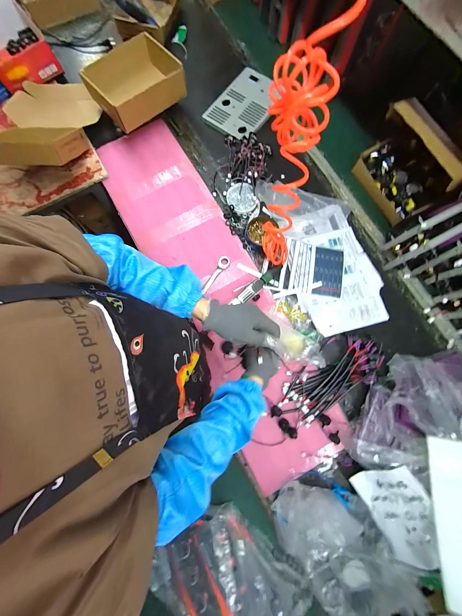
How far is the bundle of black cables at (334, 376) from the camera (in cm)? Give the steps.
Edge pixels: (279, 418), (374, 341)
True size: about 32.0 cm
Size in the image = sqrt((374 - 279)^2 + (418 - 341)^2) = 122 px
Focal length: about 220 px
Distance from the camera = focal length * true size / size in the image = 220 * 32.0 / 122 = 57.7 cm
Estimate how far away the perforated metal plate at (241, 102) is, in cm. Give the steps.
Edge pixels: (270, 79), (221, 132)
True size: about 24.9 cm
Size in the image = sqrt((270 - 221)^2 + (132 - 79)^2) = 72 px
Distance from the camera = focal length * true size / size in the image = 220 * 24.9 / 72 = 76.1 cm
